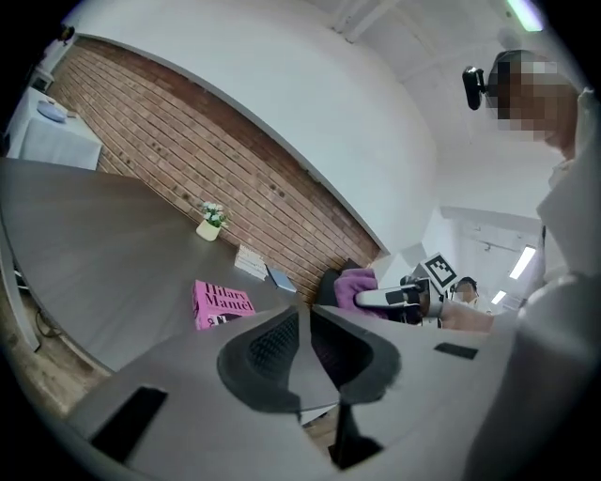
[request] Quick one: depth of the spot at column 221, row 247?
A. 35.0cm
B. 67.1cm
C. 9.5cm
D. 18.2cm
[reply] B
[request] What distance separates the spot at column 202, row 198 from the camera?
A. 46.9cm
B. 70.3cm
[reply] B
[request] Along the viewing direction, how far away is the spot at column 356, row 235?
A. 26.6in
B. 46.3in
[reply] B
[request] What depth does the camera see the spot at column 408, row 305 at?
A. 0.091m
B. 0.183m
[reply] B
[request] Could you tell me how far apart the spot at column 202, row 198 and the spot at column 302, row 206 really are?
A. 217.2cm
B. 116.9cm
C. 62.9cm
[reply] C
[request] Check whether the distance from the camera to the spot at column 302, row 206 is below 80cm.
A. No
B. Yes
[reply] A
